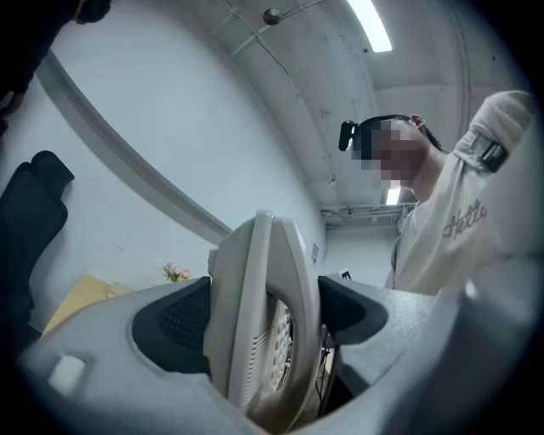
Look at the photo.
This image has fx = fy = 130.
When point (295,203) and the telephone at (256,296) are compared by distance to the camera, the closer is the telephone at (256,296).
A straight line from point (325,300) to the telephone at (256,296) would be 0.05 m long.
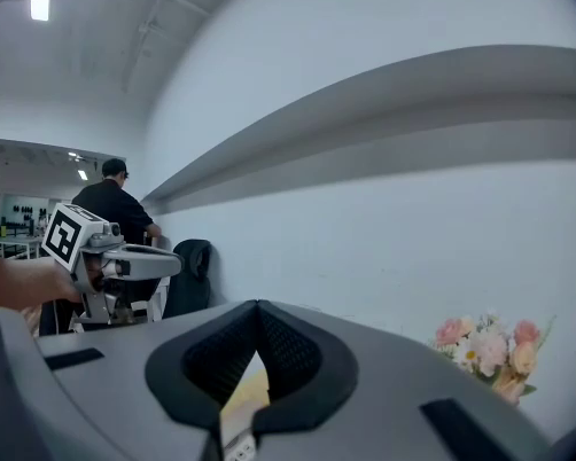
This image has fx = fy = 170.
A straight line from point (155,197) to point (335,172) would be 1.65 m long.
